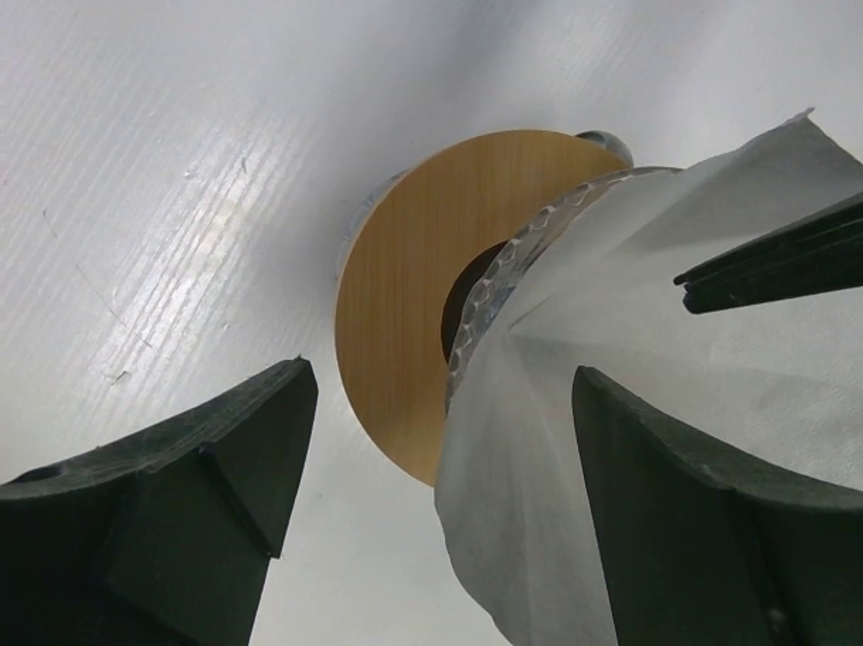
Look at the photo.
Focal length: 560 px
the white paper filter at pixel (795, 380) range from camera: 13cm.
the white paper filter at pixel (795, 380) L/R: Right.
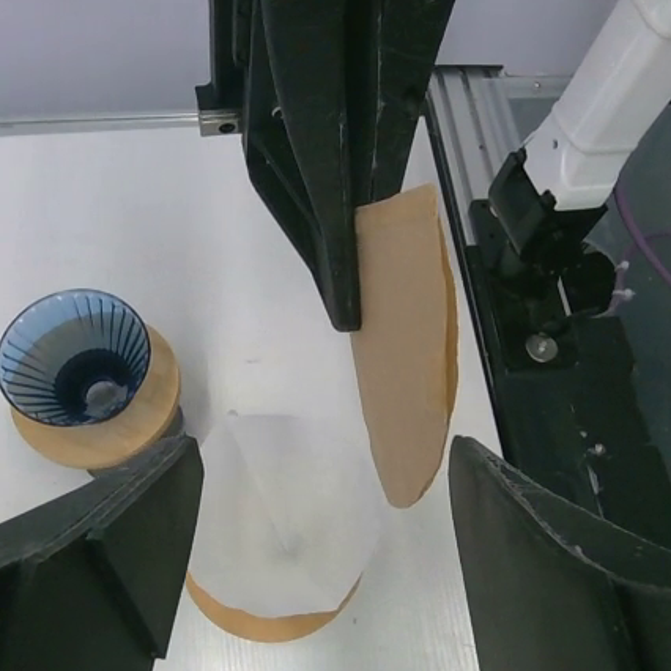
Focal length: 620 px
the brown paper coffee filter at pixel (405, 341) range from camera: 18cm.
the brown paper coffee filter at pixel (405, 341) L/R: Right.
